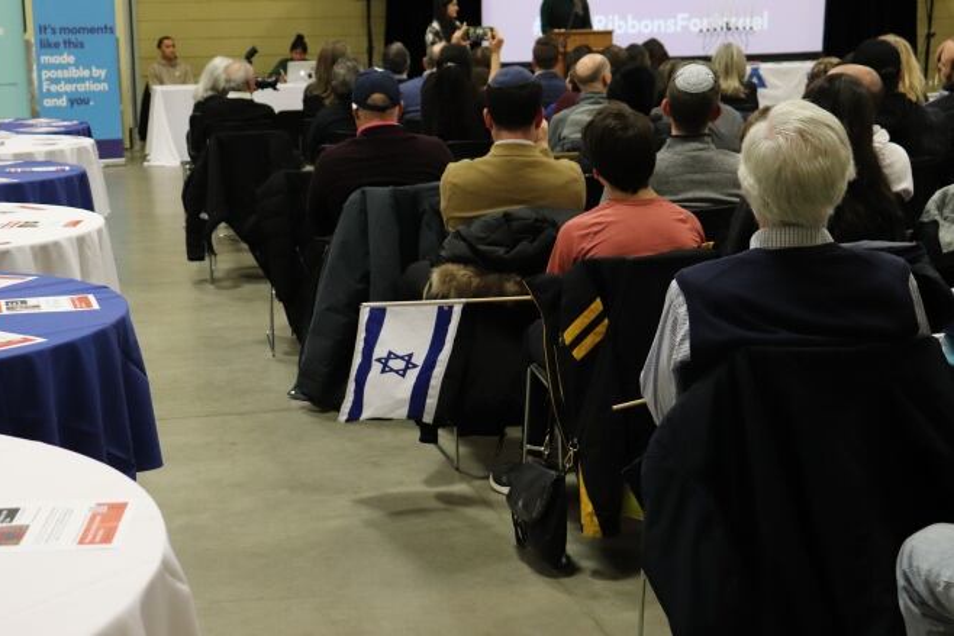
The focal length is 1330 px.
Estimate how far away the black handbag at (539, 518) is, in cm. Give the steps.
Edges: (536, 461), (543, 570)
True span: about 27.2 cm
Apparent span = sqrt((543 - 536)^2 + (570 - 461)^2) = 109 px
Depth = focal length * true span / apparent span = 1330 * 27.2 / 109 = 331.9 cm
